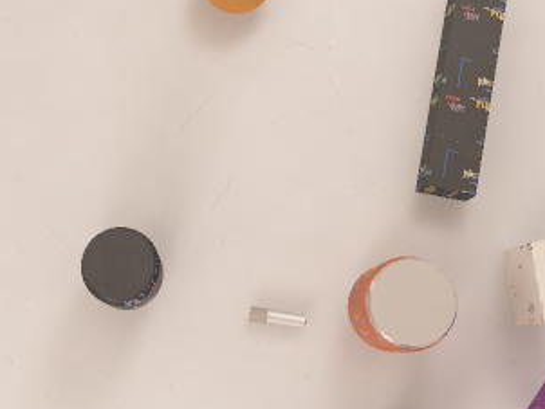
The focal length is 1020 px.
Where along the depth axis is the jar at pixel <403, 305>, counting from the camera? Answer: around 85.4 cm
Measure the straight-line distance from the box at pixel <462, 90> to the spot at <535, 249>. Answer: around 16.1 cm
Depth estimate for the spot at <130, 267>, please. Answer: around 83.4 cm
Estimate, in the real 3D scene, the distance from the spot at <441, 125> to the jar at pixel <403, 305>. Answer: around 18.4 cm
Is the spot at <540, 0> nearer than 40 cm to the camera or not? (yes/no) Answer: no
